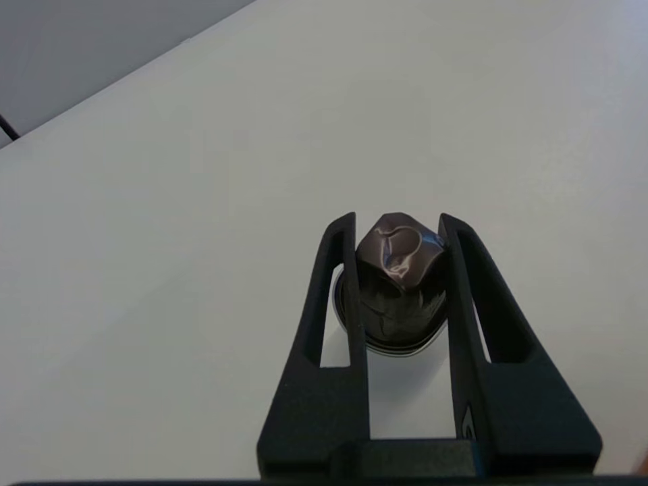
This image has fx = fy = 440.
**Question:** Please tell me the depth of the coffee capsule at (398, 283) as seen from the camera. (Unit: m) Tell me briefly.
**Answer:** The coffee capsule at (398, 283) sits about 0.103m away.

**Question:** Please tell me the depth of pixel (626, 294) as seen from the camera. (Unit: m) Tell me briefly.
**Answer:** Pixel (626, 294) sits about 0.149m away.

**Question:** Please tell me the depth of pixel (238, 370) as seen from the camera. (Unit: m) Tell me briefly.
**Answer:** Pixel (238, 370) sits about 0.154m away.

**Question:** Please tell me the depth of pixel (583, 296) as seen from the camera. (Unit: m) Tell me briefly.
**Answer:** Pixel (583, 296) sits about 0.151m away.

**Question:** Please tell me the depth of pixel (15, 107) as seen from the camera. (Unit: m) Tell me briefly.
**Answer:** Pixel (15, 107) sits about 0.242m away.

**Question:** Please tell me the depth of pixel (19, 335) as seen from the camera. (Unit: m) Tell me briefly.
**Answer:** Pixel (19, 335) sits about 0.176m away.

**Question:** Let me check the distance from the coffee capsule at (398, 283) to pixel (626, 294). (Unit: m) Tell me briefly.
**Answer:** About 0.105m apart.

**Question:** Find the depth of pixel (489, 196). (Unit: m) Tell me briefly.
**Answer:** The depth is 0.186m.

